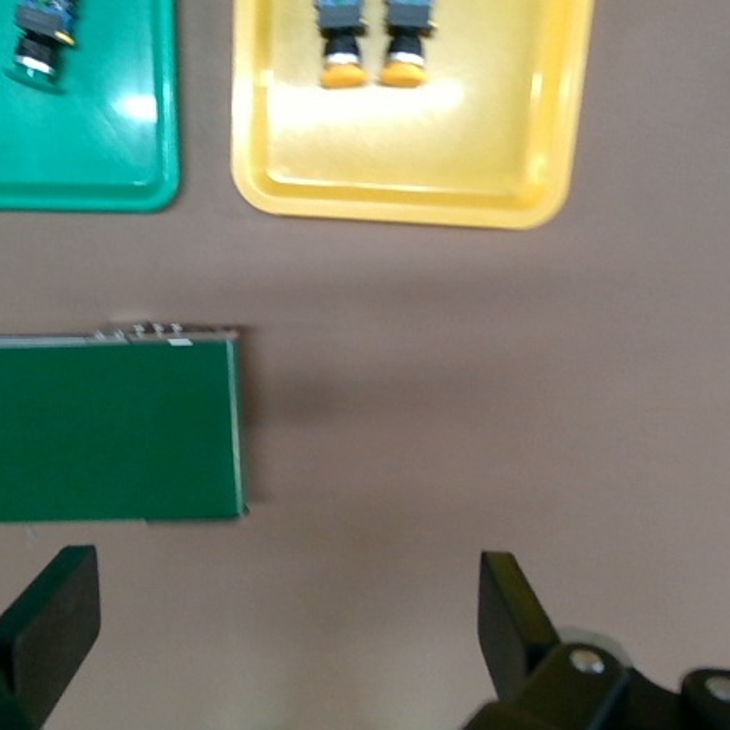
Across and up/down, how far is the yellow tray @ (470, 150) from where the TCP is pointing?
A) 12.4 cm left; 16.4 cm up B) 12.4 cm right; 16.4 cm down C) 12.4 cm left; 16.4 cm down D) 12.4 cm right; 16.4 cm up
D
Tell me the along-axis distance from the gripper's tips to the yellow tray @ (470, 150).
A) 101.3 cm B) 39.2 cm C) 63.0 cm
B
